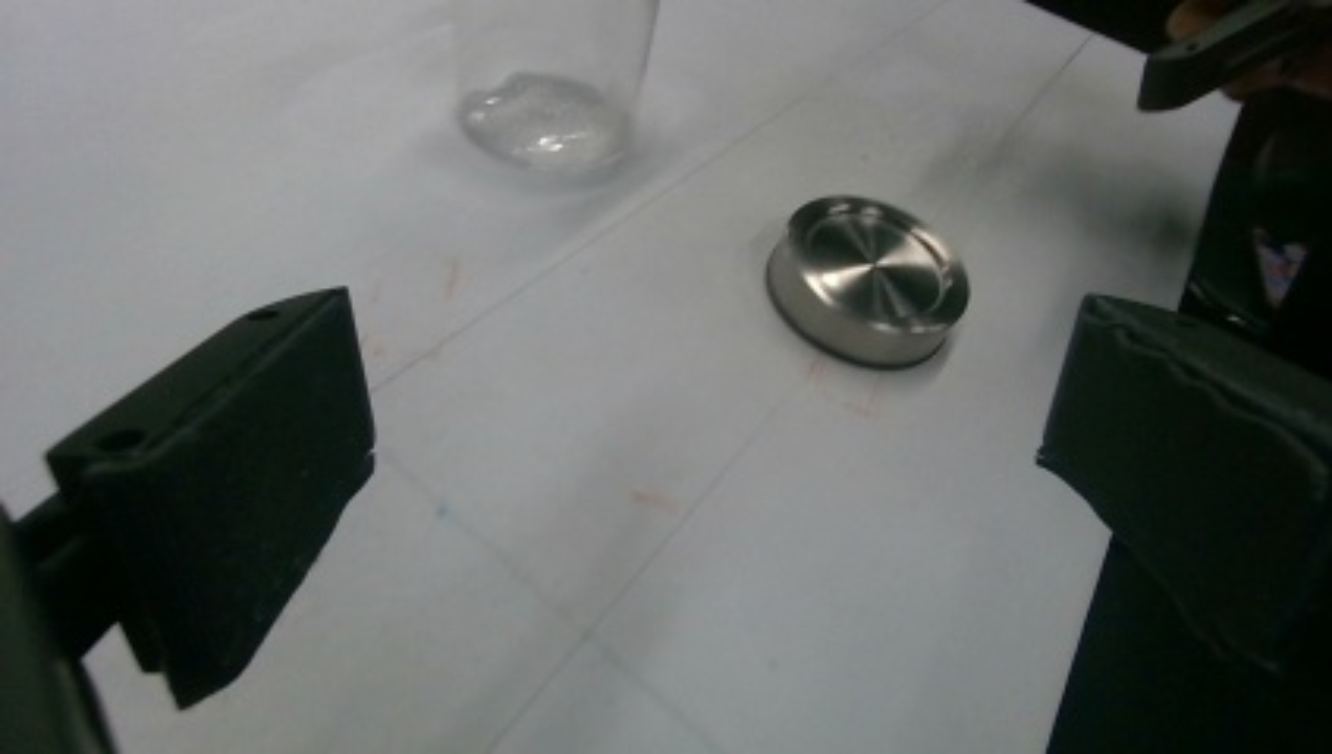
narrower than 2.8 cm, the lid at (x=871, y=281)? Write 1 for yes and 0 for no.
0
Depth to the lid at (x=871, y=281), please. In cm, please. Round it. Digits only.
24
